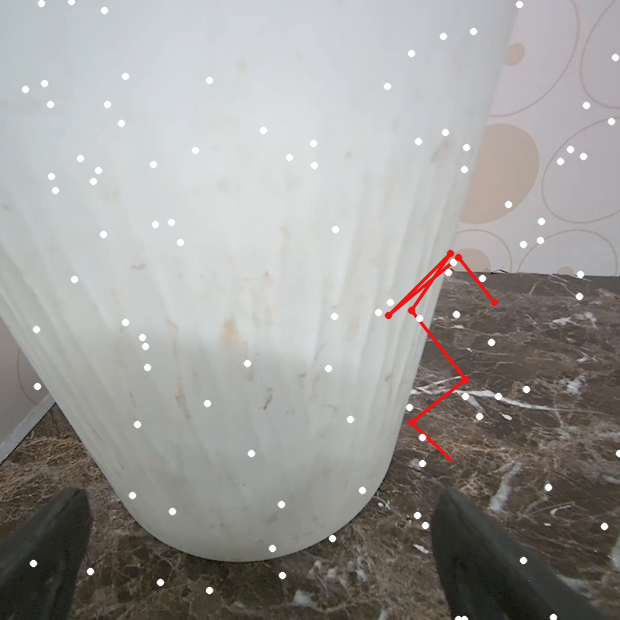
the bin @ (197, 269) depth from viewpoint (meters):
0.085
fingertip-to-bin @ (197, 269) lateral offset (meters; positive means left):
0.014
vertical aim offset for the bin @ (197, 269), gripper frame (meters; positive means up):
0.058
